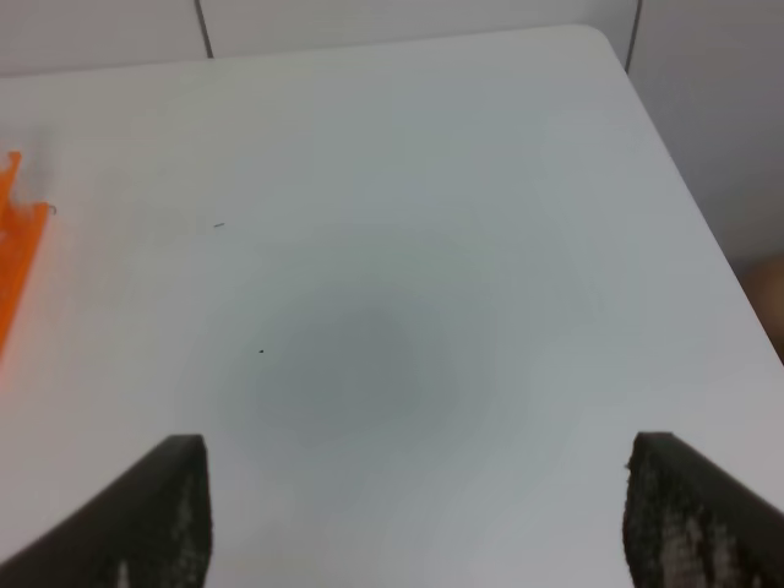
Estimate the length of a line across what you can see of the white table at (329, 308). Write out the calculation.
Actual size ≈ 47.1 cm
Edges: (21, 308), (750, 308)
Size in the image = 750 - 21 = 729 px
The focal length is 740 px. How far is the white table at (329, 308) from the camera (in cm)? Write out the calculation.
Distance from the camera = focal length · actual size / size in the image = 740 · 47.1 / 729 = 47.8 cm
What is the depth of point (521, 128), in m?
0.606
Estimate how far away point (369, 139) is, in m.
0.605
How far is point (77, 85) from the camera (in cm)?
66.7
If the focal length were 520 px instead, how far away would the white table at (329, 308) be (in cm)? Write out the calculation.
Distance from the camera = focal length · actual size / size in the image = 520 · 47.1 / 729 = 33.6 cm
